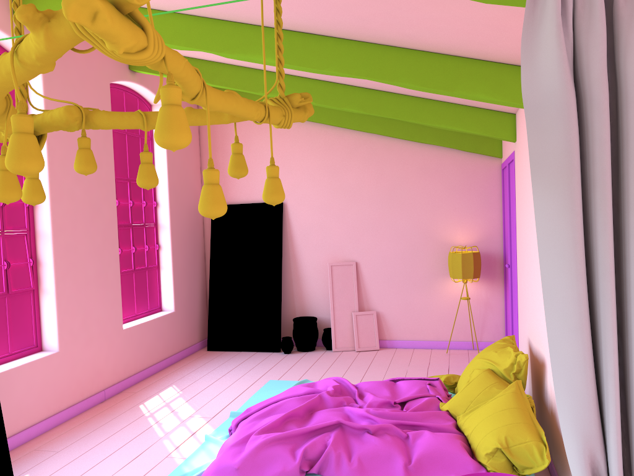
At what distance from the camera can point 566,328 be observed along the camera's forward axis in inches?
75.5

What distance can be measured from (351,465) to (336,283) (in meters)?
4.49

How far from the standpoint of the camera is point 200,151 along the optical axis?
28.2 ft

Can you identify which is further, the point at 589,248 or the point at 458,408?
the point at 458,408

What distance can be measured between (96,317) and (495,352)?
417 cm

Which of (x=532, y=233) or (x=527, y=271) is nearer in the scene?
(x=532, y=233)

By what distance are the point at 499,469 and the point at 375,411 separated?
3.27 ft

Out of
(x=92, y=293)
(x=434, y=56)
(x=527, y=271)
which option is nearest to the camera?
(x=434, y=56)

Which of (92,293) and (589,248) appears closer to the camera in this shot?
(589,248)

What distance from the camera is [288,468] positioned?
3.62 metres

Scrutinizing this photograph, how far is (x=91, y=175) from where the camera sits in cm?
602

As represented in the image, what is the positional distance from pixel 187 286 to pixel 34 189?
5.72 m

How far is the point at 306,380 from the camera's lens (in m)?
6.50

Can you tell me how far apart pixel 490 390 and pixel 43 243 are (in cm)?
437

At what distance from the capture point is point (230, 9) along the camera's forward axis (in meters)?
4.17

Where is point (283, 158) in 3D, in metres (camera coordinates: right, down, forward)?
(-0.51, -1.30, 8.28)

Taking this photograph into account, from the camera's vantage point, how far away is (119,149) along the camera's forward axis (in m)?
6.90

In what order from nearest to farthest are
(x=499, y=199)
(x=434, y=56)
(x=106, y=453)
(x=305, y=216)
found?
1. (x=434, y=56)
2. (x=106, y=453)
3. (x=499, y=199)
4. (x=305, y=216)

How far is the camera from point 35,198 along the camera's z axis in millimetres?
2480

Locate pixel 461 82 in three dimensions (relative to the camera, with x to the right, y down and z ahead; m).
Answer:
(1.07, -1.20, 4.08)

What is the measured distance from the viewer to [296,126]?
26.9 ft

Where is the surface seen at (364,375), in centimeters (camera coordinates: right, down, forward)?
(59, 160, 670)

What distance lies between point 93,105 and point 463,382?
4.81 m
